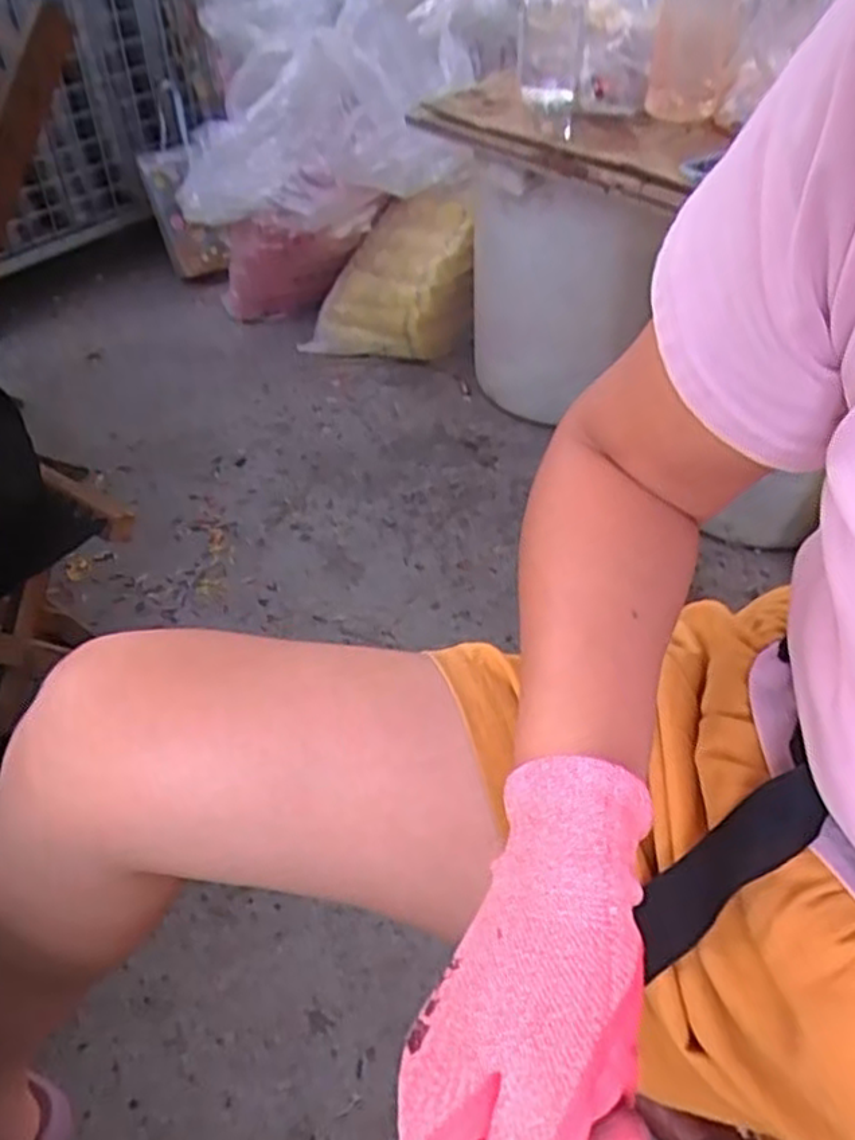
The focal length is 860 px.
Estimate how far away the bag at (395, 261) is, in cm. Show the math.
Edge pixels: (424, 190), (424, 361)
True size ≈ 30.2 cm
Size in the image = 361 - 190 = 171 px
Depth = focal length × true size / size in the image = 860 × 30.2 / 171 = 151.9 cm
